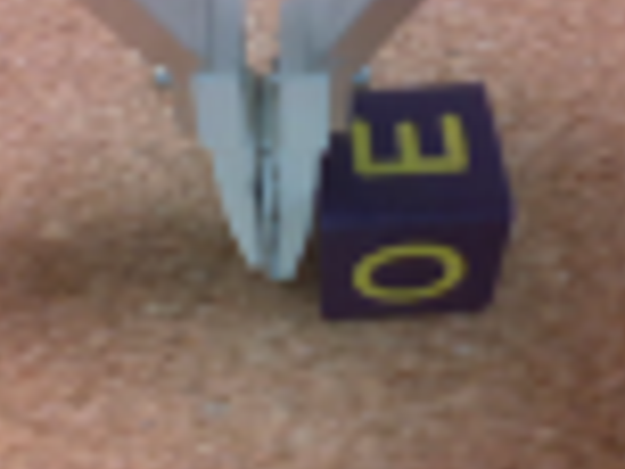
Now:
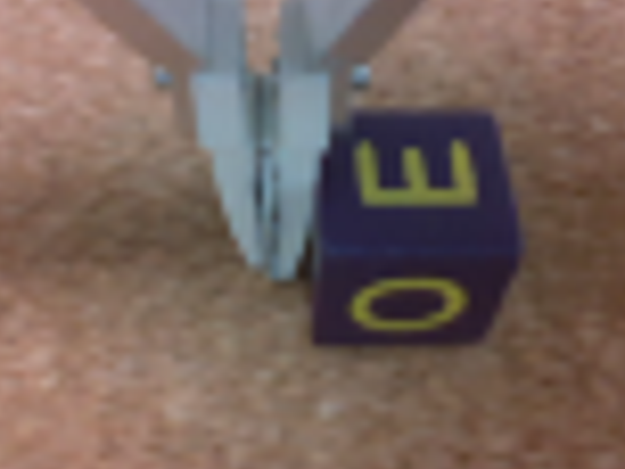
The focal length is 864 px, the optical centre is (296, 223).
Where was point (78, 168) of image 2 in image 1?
[539, 98]
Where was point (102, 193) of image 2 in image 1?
[568, 120]
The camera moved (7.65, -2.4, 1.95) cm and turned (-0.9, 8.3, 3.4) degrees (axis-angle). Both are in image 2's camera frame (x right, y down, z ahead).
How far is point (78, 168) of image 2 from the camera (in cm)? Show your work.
Same point in image 1: (539, 98)
Lens distortion: small
With the camera's turn undone = (539, 98) rotated by (0.9, -8.3, -3.4) degrees = (401, 78)
Shift in x = 401 − 78 = 323 px
Pixels from centre = 401 − 296 = 105 px
Depth = (focal length × move right − pixels from centre × move ahead) ÷ shift = (864 × 7.65 − 105 × 1.95) ÷ 323 = (6609.6 − 204.75) ÷ 323 = 6404.85 ÷ 323 = 19.8 cm
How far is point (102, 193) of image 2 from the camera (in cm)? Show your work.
Same point in image 1: (568, 120)
Lens distortion: small
With the camera's turn undone = (568, 120) rotated by (0.9, -8.3, -3.4) degrees = (429, 98)
Shift in x = 429 − 102 = 327 px
Pixels from centre = 429 − 296 = 133 px
Depth = (focal length × move right − pixels from centre × move ahead) ÷ shift = (864 × 7.65 − 133 × 1.95) ÷ 327 = (6609.6 − 259.35) ÷ 327 = 6350.25 ÷ 327 = 19.4 cm
